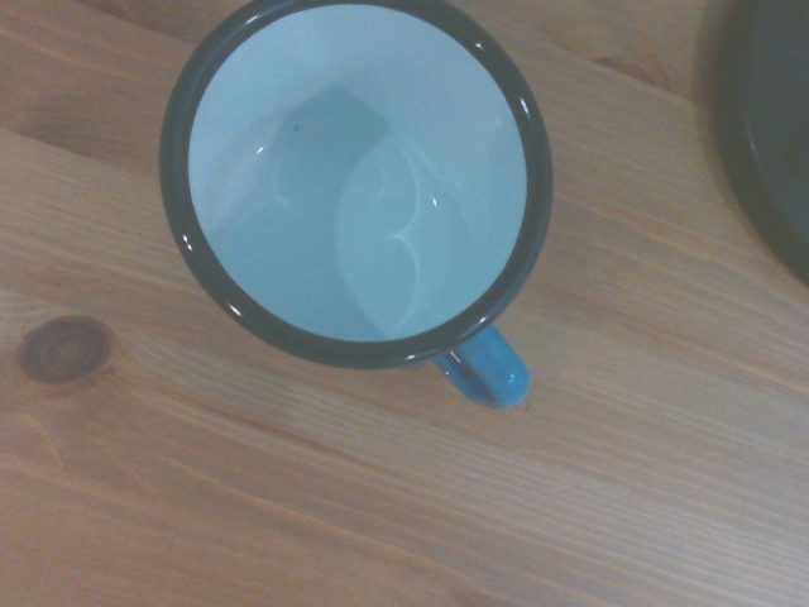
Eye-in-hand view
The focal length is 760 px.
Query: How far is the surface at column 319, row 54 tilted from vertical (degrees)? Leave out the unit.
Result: 3
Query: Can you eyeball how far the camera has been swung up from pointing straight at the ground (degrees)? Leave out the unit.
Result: 11
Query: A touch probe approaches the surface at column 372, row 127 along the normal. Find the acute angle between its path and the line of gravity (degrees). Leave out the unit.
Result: 12
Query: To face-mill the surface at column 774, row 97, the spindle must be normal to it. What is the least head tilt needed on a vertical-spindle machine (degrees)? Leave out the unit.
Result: 4
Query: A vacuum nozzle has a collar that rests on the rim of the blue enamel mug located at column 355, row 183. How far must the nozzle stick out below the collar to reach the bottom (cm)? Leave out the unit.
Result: 7.8
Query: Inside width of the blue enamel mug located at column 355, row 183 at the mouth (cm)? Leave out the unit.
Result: 8.4
